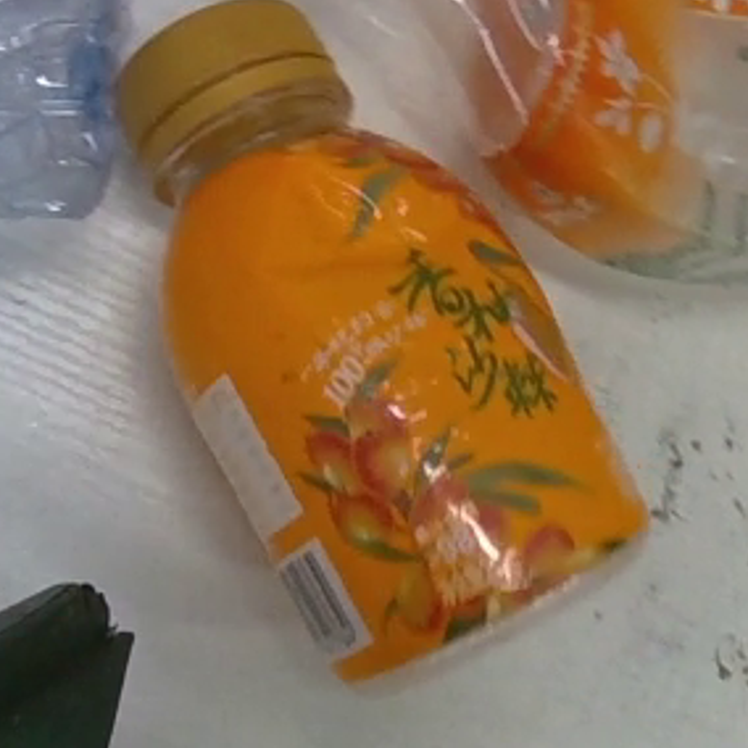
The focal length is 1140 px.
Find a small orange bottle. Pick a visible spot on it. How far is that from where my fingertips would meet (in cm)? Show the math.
Where the fingertips would meet: at (444, 613), depth ≈ 14.9 cm
Small orange bottle: at (393, 409), depth ≈ 17.6 cm
Forward = object depth - fingertip depth = 17.6 - 14.9 = 2.7 cm
Right of the fingertips ≈ -0.9 cm
Down from the fingertips ≈ -2.8 cm
Straight-line distance = √(forward² + right² + down²) = √(2.7² + (-0.9)² + (-2.8)²) = 4.0 cm
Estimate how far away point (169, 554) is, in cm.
23.0
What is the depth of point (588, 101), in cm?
20.6
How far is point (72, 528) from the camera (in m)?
0.222
